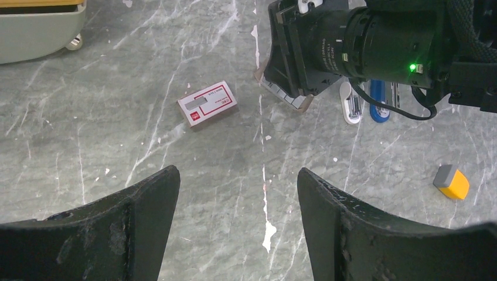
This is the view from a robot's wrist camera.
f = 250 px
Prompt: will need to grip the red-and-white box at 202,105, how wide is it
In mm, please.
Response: about 37 mm

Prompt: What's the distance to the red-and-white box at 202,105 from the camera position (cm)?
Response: about 32.2 cm

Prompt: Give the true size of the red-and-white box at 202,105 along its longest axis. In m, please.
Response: about 0.069 m

